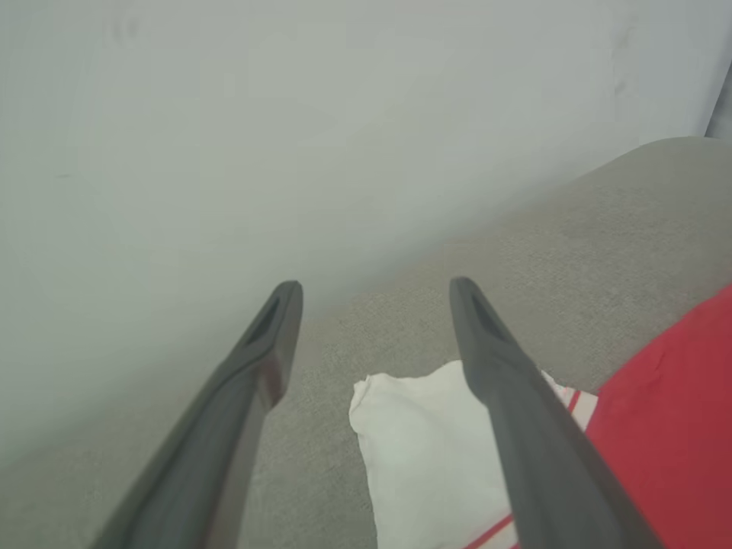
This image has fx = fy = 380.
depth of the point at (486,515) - 8.2 in
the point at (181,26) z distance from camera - 12.8 in
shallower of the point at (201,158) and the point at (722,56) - The point at (201,158)
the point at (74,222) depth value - 14.4 in
